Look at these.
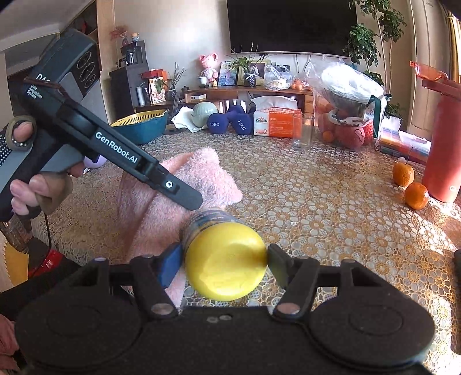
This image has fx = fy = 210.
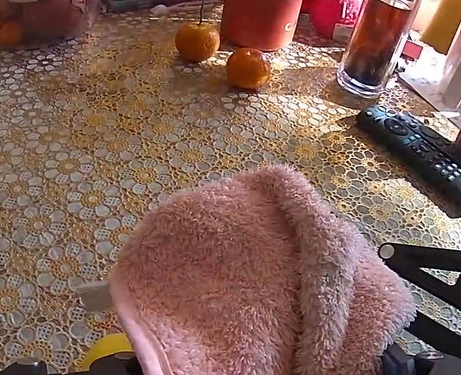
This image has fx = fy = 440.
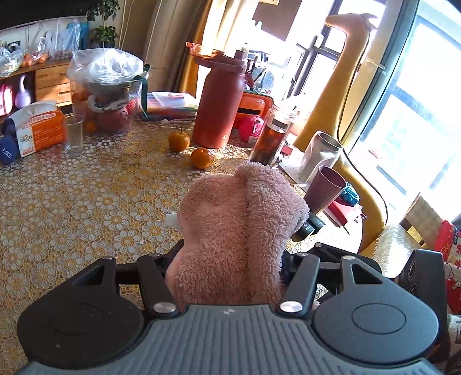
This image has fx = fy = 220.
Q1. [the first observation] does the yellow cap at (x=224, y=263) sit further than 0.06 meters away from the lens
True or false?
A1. True

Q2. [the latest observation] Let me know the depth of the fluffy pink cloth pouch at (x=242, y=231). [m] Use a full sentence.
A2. The fluffy pink cloth pouch at (x=242, y=231) has a depth from the camera of 0.113 meters.

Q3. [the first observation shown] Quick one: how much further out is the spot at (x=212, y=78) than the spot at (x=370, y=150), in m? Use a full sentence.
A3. The range offset of the spot at (x=212, y=78) beyond the spot at (x=370, y=150) is 1.494 meters.

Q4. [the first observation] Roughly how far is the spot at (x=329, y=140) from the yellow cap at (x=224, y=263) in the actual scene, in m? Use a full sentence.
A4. The distance of the spot at (x=329, y=140) from the yellow cap at (x=224, y=263) is about 0.509 meters.

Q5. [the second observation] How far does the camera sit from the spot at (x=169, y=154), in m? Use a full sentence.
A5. The z-distance from the camera to the spot at (x=169, y=154) is 0.386 meters.

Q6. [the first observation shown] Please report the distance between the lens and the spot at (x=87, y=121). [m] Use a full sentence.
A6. The distance from the camera to the spot at (x=87, y=121) is 0.112 meters.

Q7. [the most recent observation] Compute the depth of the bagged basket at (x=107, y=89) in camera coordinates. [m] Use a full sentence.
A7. Judging by eye, the bagged basket at (x=107, y=89) is 0.395 meters from the camera.

